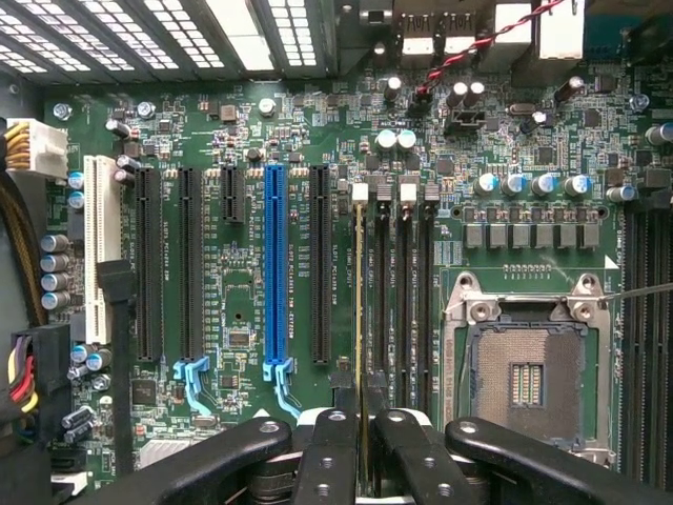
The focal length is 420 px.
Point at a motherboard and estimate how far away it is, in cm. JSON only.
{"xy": [319, 236], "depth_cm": 19.1}
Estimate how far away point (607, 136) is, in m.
0.190
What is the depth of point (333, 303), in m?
0.197
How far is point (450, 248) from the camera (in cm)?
19.4
